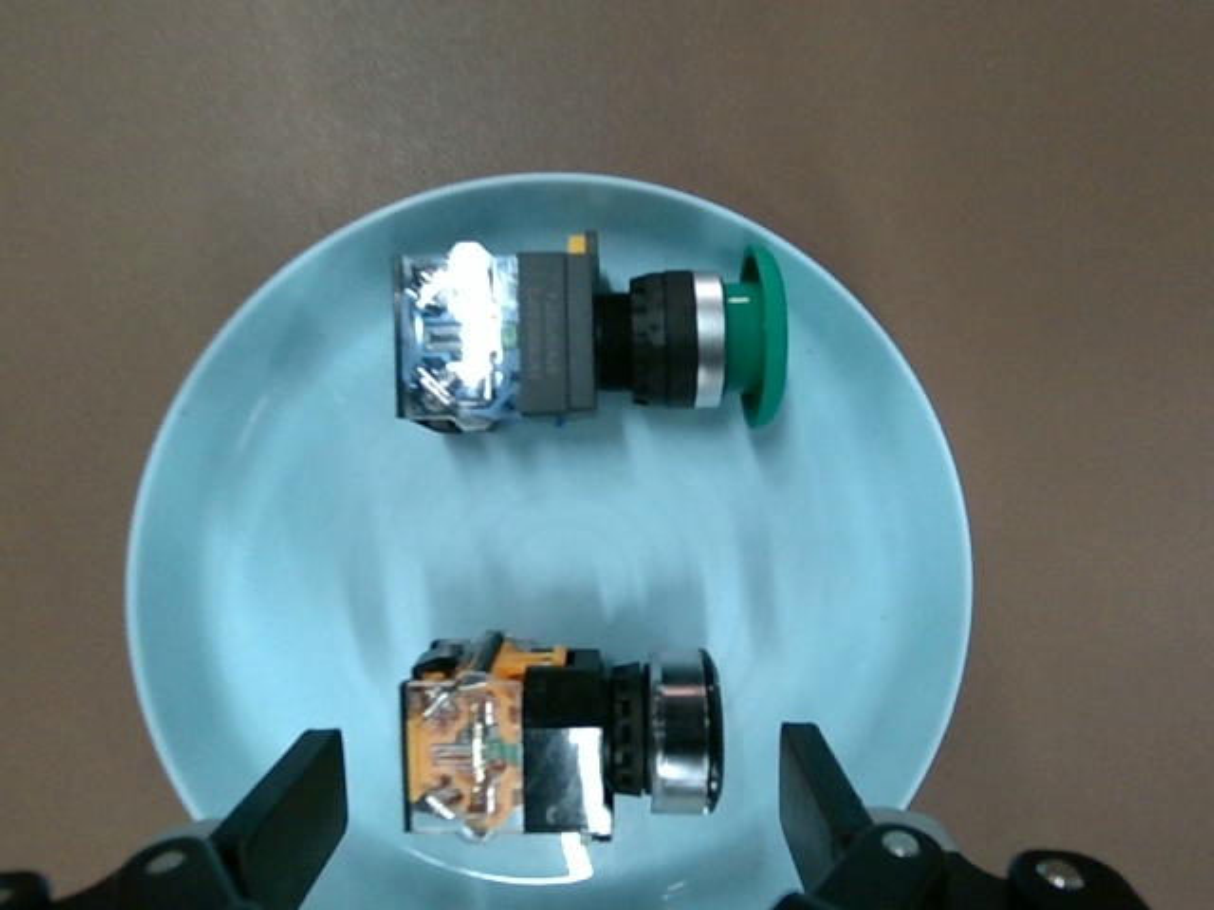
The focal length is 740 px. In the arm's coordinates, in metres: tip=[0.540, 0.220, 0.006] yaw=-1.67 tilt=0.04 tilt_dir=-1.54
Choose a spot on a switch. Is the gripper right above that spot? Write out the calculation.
Switch: at (551, 755)
Going straight down, the gripper lands at: (567, 741)
Error right in the picture ≈ -0.002 m
Error up in the picture ≈ 0.004 m
Picture right, in the arm's axes = (cos(yaw), sin(yaw)) = (cos(-1.67), sin(-1.67)) = (-0.099, -0.995)
Picture up, in the arm's axes = (-sin(yaw), cos(yaw)) = (0.995, -0.099)
Move = error right * picture right + error up * picture up = -0.002 * (-0.099, -0.995) + 0.004 * (0.995, -0.099) = (0.004, 0.002) m
Goal = tip + move = (0.540, 0.220) + (0.004, 0.002) = (0.544, 0.222) m
Length of the move = sqrt(0.004^2 + 0.002^2) = 0.004 m
Lined up (within 0.02 m)? 0.004 < 0.02, so yes
